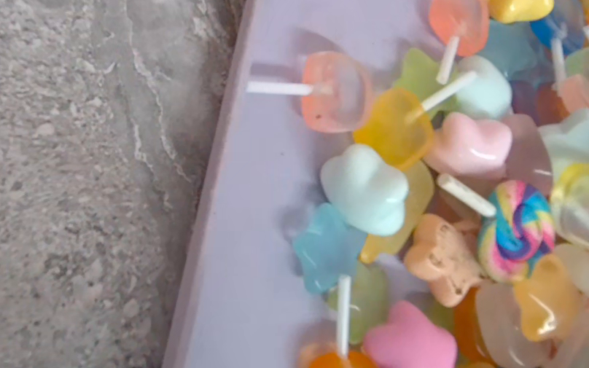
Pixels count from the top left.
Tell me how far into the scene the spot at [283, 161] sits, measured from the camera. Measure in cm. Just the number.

13.6

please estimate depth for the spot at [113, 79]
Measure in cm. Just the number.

11.2

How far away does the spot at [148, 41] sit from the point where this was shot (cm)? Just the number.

11.7

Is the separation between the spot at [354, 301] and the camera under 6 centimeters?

no

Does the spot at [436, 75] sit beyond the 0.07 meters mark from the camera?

yes

